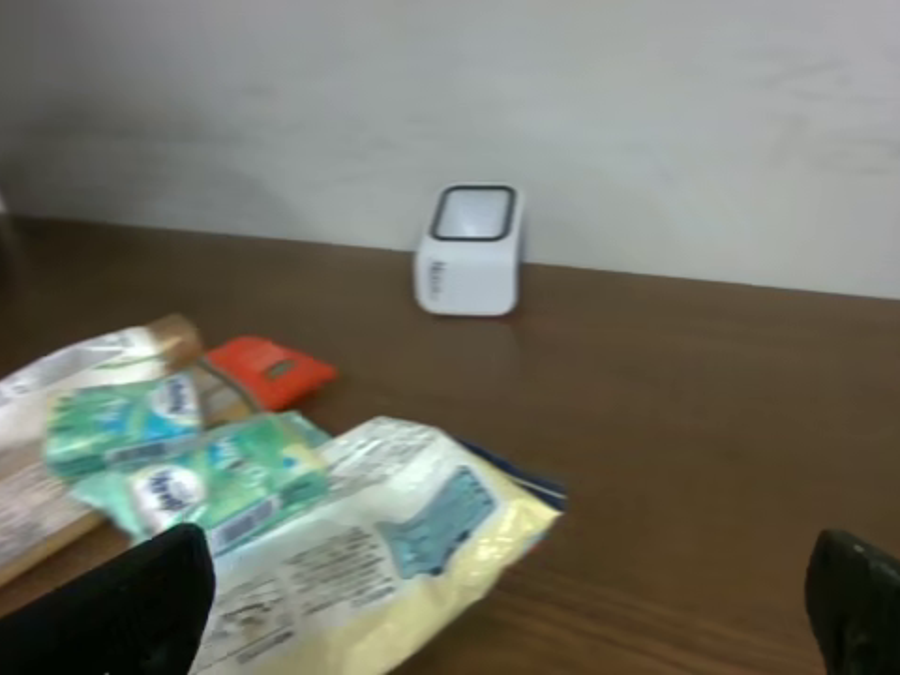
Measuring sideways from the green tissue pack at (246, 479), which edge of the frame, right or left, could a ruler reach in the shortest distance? left
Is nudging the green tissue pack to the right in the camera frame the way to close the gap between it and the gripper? yes
